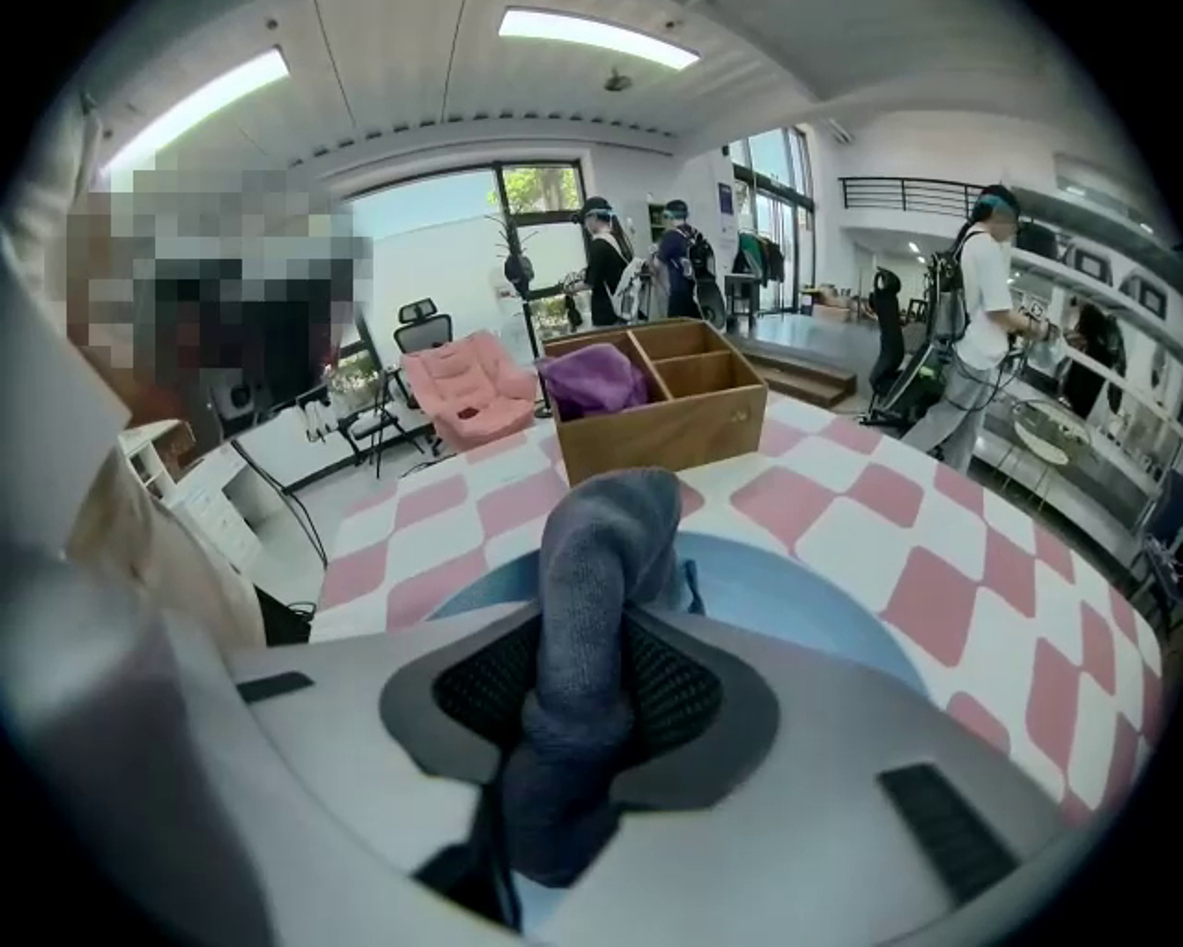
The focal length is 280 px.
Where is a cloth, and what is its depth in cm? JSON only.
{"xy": [594, 380], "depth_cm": 21.5}
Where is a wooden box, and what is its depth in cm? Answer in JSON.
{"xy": [705, 413], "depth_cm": 22.7}
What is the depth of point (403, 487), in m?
0.313
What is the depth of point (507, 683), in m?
0.076
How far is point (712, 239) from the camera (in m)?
2.700
